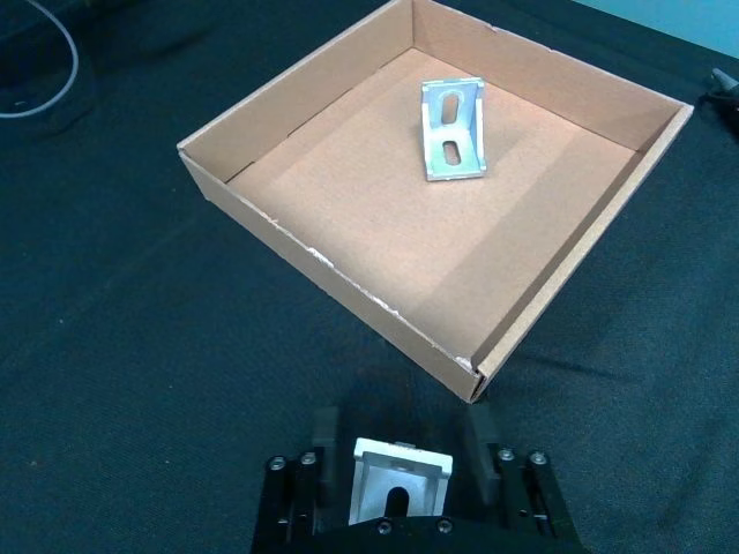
Work out how far point 152,474 is from the camera's viewpoint. 20.0 centimeters
how much further back is point 180,171 compared to point 438,434 9.1 centimeters
the camera and point 187,425 more than 9 centimeters apart? Yes
How far off is point 595,392 from whoever took this picture? 20.9 centimeters
Please report the distance between the lens and point 230,199. 24.2 centimeters
Tell me the distance from the viewpoint to point 228,449. 20.4 centimeters
